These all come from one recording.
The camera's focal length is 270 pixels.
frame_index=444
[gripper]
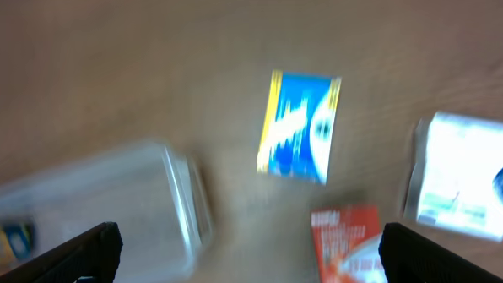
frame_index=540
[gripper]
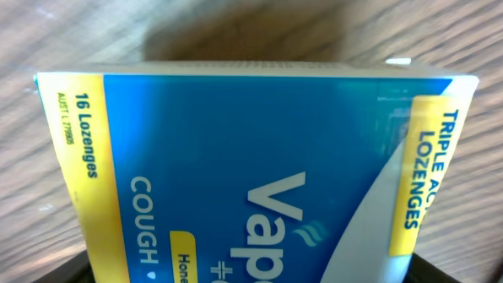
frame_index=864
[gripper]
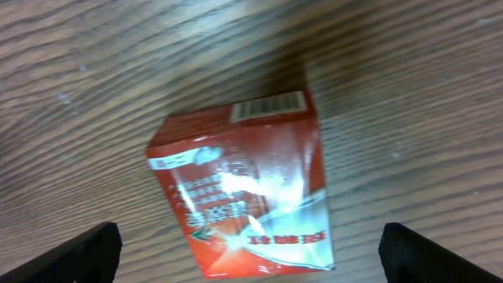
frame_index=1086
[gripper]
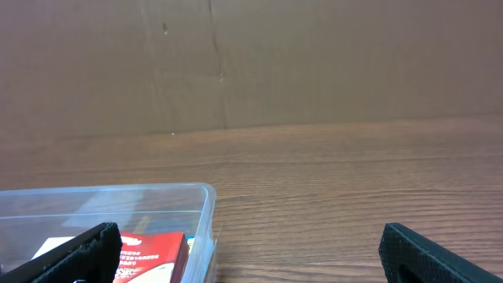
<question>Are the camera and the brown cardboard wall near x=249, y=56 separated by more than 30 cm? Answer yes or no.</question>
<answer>yes</answer>
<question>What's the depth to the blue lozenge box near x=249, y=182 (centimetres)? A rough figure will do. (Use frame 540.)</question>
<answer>5</answer>
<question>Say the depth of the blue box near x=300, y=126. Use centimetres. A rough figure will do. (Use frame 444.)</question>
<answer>32</answer>
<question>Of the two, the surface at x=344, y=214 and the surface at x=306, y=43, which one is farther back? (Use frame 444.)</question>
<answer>surface at x=306, y=43</answer>
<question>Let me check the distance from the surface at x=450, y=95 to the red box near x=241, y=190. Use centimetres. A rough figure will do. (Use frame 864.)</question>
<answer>10</answer>
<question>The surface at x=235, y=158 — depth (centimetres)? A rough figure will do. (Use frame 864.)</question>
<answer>11</answer>
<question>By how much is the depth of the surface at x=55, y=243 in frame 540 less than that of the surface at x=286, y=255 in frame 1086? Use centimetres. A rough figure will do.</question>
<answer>18</answer>
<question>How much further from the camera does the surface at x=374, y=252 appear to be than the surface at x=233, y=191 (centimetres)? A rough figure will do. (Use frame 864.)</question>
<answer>6</answer>
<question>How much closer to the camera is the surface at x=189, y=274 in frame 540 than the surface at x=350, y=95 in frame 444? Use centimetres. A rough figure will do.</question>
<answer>28</answer>
